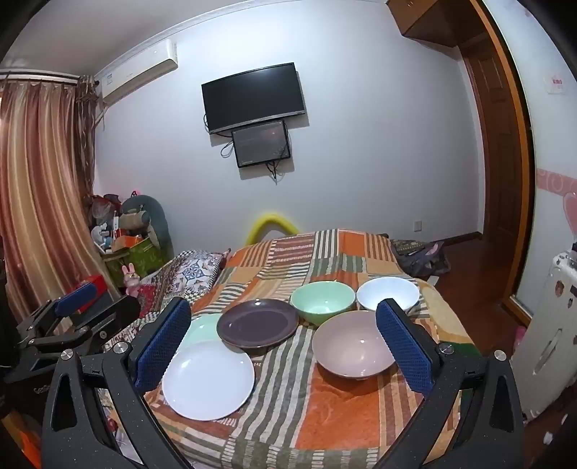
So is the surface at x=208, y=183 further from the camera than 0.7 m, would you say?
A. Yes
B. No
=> A
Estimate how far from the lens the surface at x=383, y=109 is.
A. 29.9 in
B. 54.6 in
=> B
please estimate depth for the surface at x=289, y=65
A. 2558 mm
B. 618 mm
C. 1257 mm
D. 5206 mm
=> C
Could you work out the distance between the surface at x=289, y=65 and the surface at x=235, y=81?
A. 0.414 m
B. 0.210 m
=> A
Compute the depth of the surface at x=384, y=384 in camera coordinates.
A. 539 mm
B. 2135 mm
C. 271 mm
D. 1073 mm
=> C
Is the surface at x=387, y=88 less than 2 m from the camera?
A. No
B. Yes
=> B
